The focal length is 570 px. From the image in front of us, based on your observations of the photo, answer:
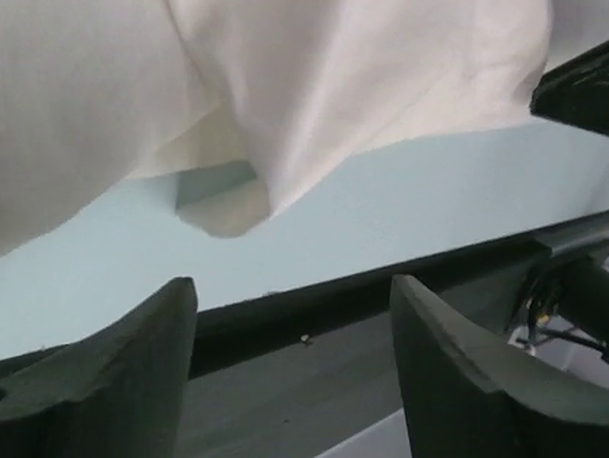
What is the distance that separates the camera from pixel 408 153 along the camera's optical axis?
27.6 centimetres

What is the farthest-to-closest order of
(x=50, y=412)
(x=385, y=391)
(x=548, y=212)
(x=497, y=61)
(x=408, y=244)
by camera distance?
(x=548, y=212) > (x=385, y=391) > (x=408, y=244) > (x=497, y=61) > (x=50, y=412)

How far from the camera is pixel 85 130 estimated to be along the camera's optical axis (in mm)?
139

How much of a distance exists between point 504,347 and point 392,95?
0.398 ft

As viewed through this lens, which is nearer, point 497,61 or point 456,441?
point 456,441

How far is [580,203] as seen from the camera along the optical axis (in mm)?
507

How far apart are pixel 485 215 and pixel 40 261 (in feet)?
0.95

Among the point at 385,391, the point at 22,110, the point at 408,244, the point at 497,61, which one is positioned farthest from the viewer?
the point at 385,391

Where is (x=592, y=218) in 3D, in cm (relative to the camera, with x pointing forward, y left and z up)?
(56.4, -28.3, 1.1)

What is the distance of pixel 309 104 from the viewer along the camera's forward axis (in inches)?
6.63

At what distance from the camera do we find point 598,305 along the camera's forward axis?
52.6 centimetres

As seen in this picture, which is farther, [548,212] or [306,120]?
[548,212]

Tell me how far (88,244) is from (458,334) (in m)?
0.12

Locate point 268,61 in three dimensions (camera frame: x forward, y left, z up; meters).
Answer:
(0.163, 0.011, 0.048)

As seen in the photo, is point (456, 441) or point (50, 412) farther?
point (456, 441)

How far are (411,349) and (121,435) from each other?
6.3 cm

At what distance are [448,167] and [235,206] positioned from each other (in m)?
0.15

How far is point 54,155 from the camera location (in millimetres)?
136

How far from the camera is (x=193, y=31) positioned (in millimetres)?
147

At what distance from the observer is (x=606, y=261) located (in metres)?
0.69

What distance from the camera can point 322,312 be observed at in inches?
12.05

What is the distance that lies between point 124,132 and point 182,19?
0.03m

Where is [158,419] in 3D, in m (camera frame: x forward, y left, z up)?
(0.109, 0.028, -0.036)
